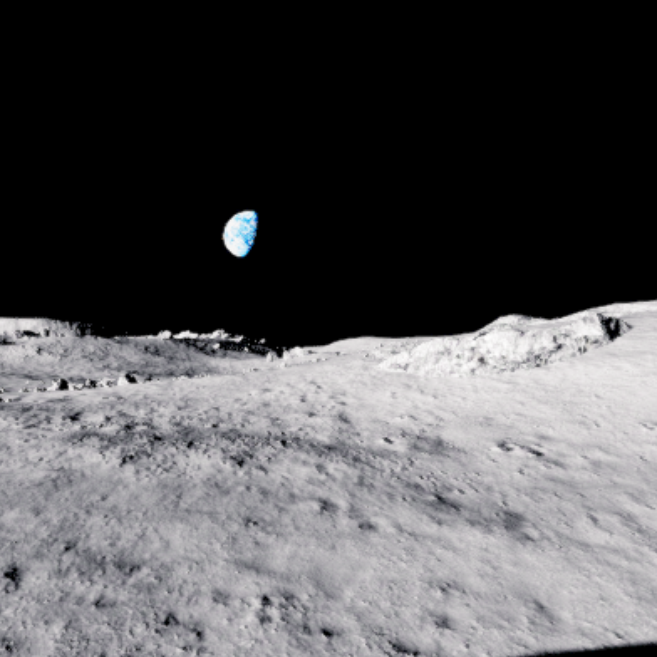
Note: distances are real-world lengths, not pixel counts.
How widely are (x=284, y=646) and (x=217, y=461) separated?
10341mm

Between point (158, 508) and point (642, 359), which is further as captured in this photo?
point (642, 359)

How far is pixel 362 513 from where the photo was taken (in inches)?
542

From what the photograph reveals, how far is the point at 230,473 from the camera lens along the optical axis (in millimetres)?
17175

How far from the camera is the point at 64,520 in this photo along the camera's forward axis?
13.3 m

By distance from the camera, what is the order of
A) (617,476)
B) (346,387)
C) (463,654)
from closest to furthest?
(463,654)
(617,476)
(346,387)

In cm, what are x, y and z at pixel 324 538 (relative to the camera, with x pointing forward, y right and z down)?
(1231, -7, 496)

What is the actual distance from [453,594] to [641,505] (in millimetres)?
7190

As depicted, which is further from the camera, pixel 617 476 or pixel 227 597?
pixel 617 476

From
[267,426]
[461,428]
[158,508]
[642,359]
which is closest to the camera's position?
[158,508]

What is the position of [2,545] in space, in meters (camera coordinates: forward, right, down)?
(12.00, -6.83, 4.67)

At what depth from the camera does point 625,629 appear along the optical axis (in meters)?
8.64

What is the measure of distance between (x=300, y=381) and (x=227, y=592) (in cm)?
2775

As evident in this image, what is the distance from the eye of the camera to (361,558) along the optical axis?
37.3ft

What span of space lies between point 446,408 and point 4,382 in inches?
2876

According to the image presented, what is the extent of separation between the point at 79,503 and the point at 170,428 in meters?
10.0

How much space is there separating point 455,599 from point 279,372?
34496 millimetres

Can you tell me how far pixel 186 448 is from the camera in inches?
801

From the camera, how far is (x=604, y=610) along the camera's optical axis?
9197 millimetres

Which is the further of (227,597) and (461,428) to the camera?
(461,428)

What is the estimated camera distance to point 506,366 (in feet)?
98.4

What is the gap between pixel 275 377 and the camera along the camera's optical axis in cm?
4114

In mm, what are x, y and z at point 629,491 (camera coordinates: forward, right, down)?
(14391, 8802, 4801)
